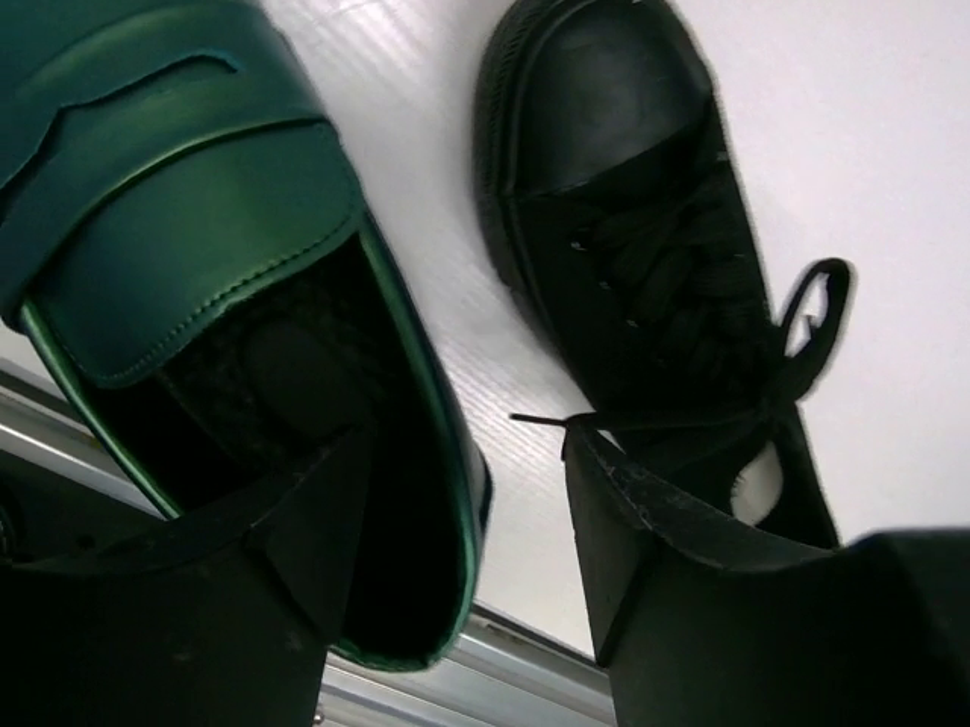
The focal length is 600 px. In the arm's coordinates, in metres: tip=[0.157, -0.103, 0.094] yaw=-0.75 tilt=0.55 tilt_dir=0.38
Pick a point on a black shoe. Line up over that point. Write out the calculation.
Black shoe: pixel (614, 220)
Going straight down, the gripper lands at: (466, 436)
Gap right in the image ≈ 0.056 m
Gap up in the image ≈ 0.045 m
Image right, in the arm's axes = (cos(yaw), sin(yaw)) = (cos(-0.75), sin(-0.75)) = (0.732, -0.682)
Image up, in the arm's axes = (-sin(yaw), cos(yaw)) = (0.682, 0.732)
Move = gap right × image right + gap up × image up = 0.056 × (0.732, -0.682) + 0.045 × (0.682, 0.732) = (0.072, -0.005) m
New position = tip + move = (0.157, -0.103) + (0.072, -0.005) = (0.229, -0.108) m
Distance to move = √(0.072² + (-0.005)²) = 0.072 m
Lined up to begin with (within 0.02 m)? 0.072 ≥ 0.02, so no
